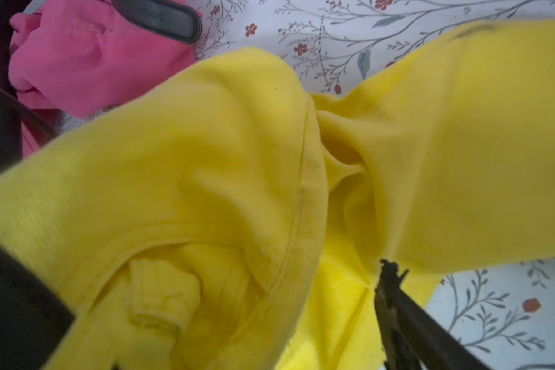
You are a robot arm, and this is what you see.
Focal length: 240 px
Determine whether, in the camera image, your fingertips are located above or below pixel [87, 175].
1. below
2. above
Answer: 1
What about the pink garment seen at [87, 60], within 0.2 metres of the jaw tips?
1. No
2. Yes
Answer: 1
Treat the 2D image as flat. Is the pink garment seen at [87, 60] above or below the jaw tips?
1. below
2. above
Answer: 2
